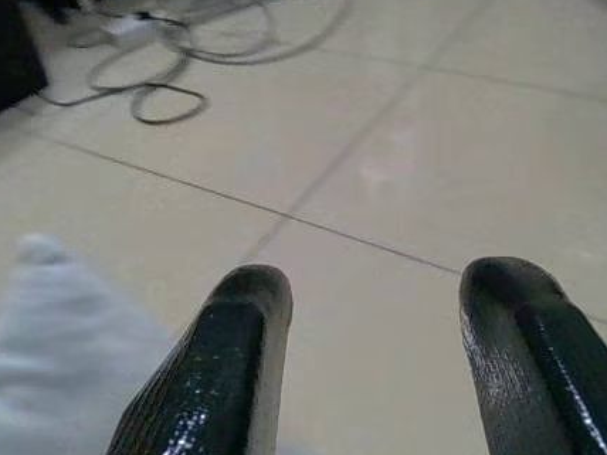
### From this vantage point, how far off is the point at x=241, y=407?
Roughly 6.1 cm from the viewpoint.

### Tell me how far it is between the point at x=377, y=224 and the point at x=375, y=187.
Roughly 8.5 cm.

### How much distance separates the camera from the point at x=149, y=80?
That's 130.7 cm.

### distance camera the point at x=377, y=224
I'd estimate 87.2 cm.

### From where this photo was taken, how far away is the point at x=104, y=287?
34.7 cm.

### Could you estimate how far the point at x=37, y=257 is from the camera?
34.5 cm.

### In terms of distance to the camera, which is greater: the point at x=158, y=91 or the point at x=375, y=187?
The point at x=158, y=91, it's more distant.

